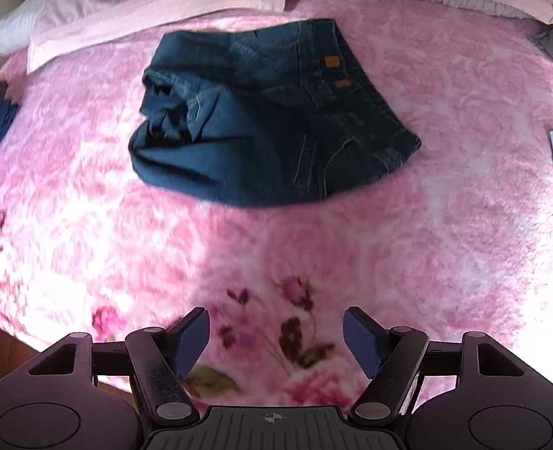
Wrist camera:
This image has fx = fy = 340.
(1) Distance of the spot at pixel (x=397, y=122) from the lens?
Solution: 50.5 cm
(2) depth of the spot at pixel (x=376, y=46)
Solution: 58.8 cm
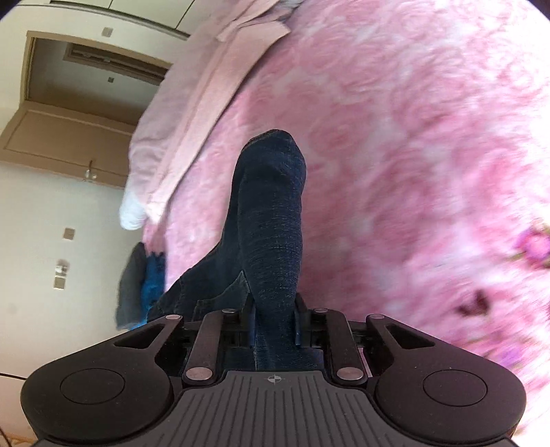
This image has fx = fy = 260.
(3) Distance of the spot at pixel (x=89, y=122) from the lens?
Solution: 173.6 cm
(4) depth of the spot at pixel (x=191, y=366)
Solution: 6.0 cm
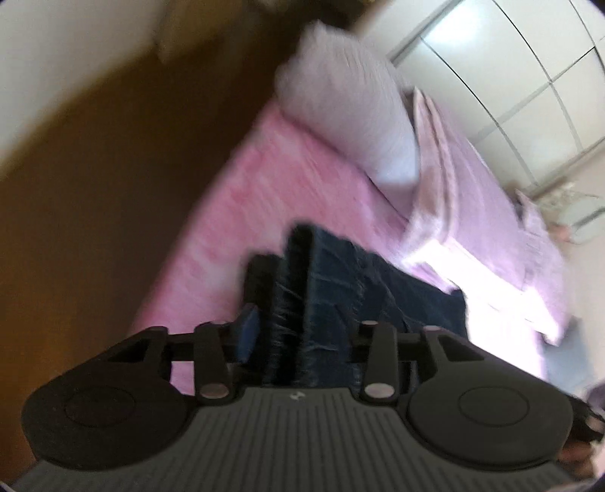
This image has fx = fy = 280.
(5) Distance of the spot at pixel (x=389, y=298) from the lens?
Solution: 27.0 cm
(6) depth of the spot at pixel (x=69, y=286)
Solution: 64.6 cm
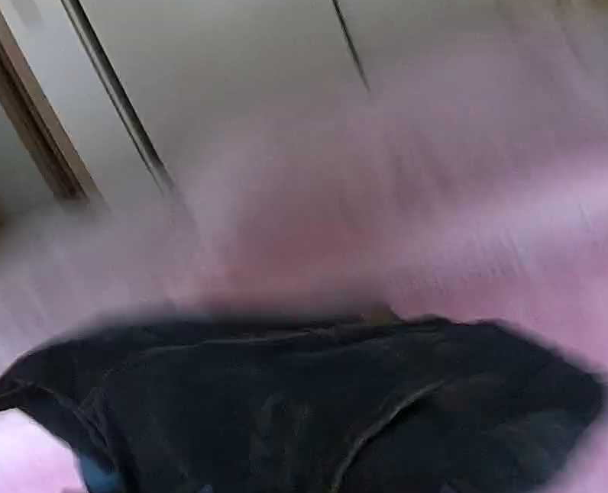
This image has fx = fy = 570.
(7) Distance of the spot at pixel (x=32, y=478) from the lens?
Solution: 82.8 cm
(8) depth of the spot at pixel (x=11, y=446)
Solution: 82.9 cm
